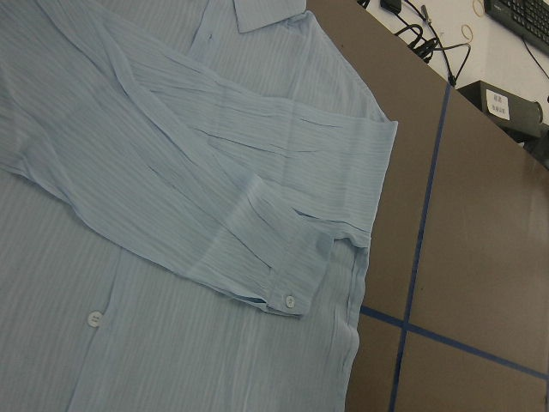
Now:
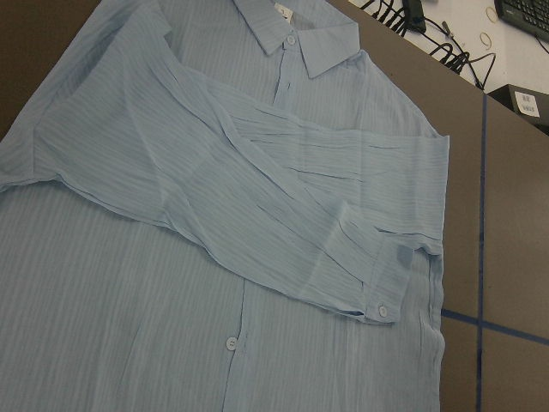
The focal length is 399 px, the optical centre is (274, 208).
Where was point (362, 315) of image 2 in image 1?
[264, 303]
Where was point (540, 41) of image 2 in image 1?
[526, 44]
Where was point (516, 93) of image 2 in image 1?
[488, 91]
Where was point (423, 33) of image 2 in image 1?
[397, 13]
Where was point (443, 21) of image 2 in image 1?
[423, 5]
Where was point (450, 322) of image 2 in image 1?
[370, 321]
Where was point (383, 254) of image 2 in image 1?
[300, 239]
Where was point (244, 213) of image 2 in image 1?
[130, 172]
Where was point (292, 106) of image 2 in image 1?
[212, 60]
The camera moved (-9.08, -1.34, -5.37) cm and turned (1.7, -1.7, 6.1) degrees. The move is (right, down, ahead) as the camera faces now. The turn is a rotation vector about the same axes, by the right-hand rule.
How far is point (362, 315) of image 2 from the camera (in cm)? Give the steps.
Match in image 1: (264, 303)
Lens distortion: small
With the camera's turn undone = (264, 303) rotated by (-1.7, 1.7, -6.1) degrees = (287, 315)
Shift in x = 287 - 362 = -75 px
Pixels from centre = 287 - 274 = 13 px
Depth = (focal length · move right - pixels from centre · move ahead) / shift = (399 · (-9.08) - 13 · (-5.37)) / (-75) = (-3622.92 - (-69.81)) / (-75) = -3553.11 / (-75) = 47.4 cm
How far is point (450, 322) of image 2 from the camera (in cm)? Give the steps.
Match in image 1: (370, 321)
Lens distortion: small
With the camera's turn undone = (370, 321) rotated by (-1.7, 1.7, -6.1) degrees = (396, 323)
Shift in x = 396 - 450 = -54 px
Pixels from centre = 396 - 274 = 122 px
Depth = (focal length · move right - pixels from centre · move ahead) / shift = (399 · (-9.08) - 122 · (-5.37)) / (-54) = (-3622.92 - (-655.14)) / (-54) = -2967.78 / (-54) = 55.0 cm
